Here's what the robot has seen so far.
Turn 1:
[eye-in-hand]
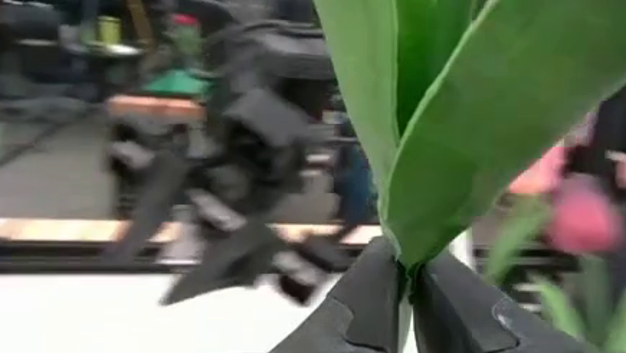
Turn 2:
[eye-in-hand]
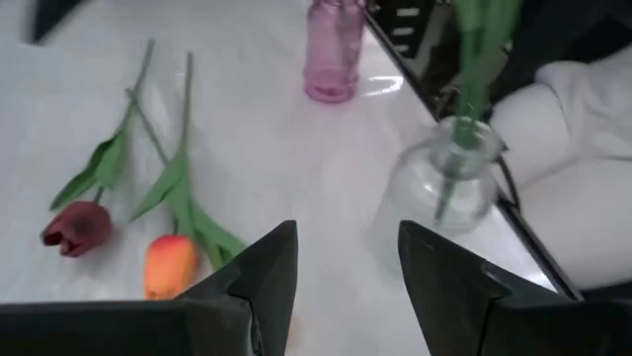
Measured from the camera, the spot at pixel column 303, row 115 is 1.2 ft away.
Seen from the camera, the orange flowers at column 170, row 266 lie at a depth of 0.7 ft.
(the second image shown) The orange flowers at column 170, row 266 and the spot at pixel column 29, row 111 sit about 0.9 ft from each other.
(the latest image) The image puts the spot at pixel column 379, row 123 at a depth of 1.2 ft.
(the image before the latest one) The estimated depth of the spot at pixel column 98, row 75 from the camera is 12.8 ft.
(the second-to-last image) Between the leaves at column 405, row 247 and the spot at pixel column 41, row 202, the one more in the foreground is the leaves at column 405, row 247.
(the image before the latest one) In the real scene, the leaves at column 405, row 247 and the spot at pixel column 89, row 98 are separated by 14.1 ft, point to point.
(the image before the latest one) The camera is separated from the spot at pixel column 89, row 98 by 13.0 ft.
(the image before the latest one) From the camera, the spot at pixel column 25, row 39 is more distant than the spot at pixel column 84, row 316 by 10.5 ft.
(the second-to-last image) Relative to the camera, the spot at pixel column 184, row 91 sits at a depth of 7.0 ft.
